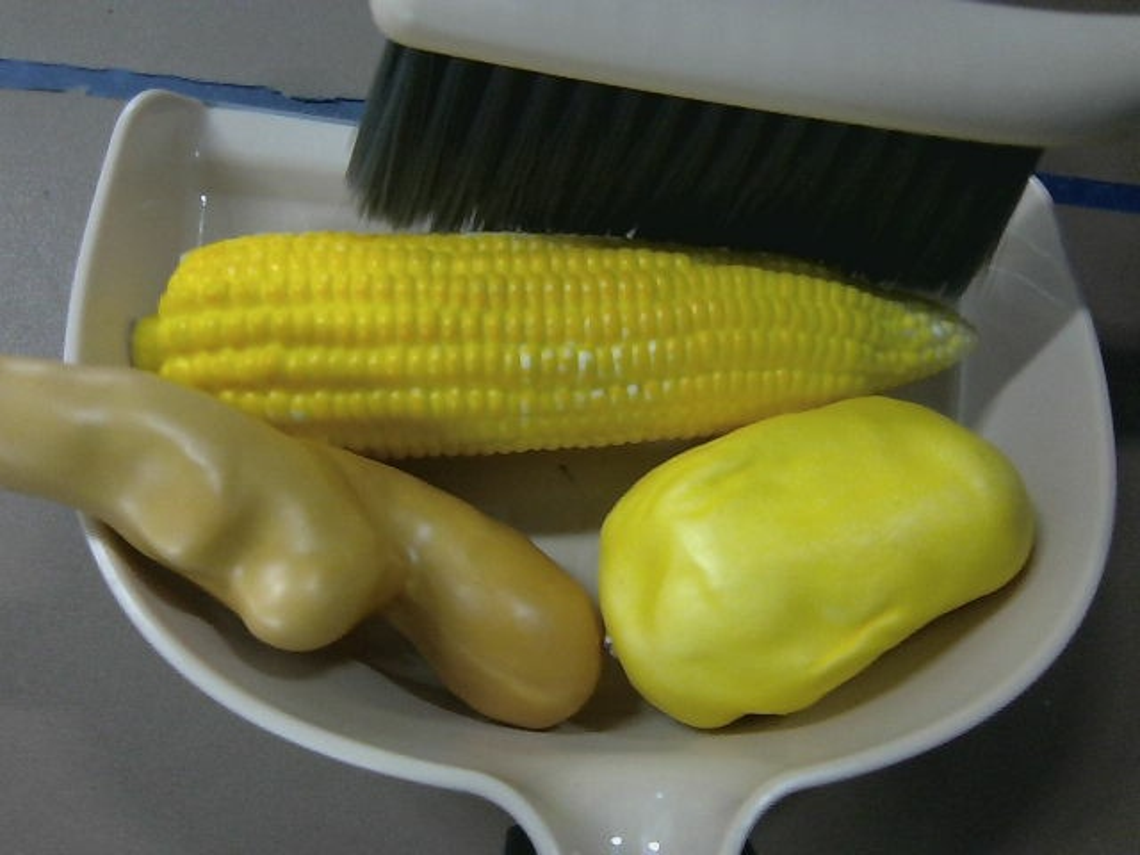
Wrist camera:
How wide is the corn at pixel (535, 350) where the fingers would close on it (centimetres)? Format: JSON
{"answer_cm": 4.5}

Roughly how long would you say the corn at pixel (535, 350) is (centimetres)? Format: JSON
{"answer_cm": 18.6}

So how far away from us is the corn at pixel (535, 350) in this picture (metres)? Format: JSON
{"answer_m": 0.167}

